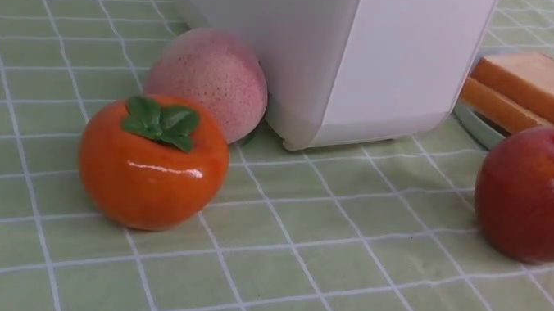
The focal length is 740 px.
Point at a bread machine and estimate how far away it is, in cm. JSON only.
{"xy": [345, 20], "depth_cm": 41.1}
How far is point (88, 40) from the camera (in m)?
0.550
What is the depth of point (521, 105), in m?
0.517
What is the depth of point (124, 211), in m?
0.376
